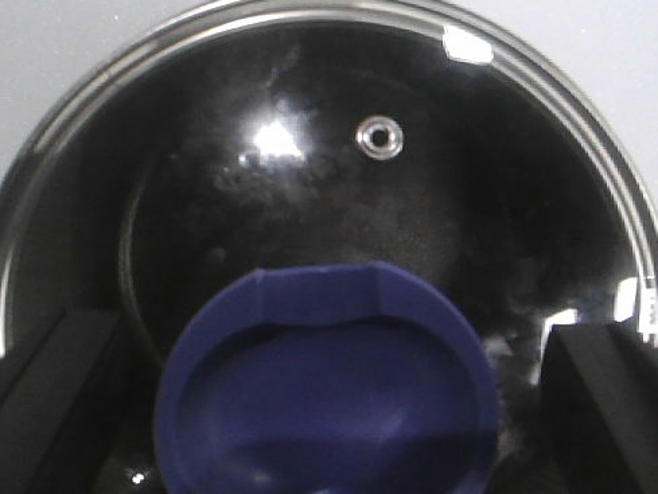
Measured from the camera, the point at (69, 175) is 15 centimeters away.
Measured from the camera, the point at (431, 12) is 15 centimeters away.
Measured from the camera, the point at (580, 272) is 18 centimeters away.
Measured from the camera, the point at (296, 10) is 15 centimeters away.
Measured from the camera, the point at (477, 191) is 24 centimeters away.
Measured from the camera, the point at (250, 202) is 24 centimeters away.
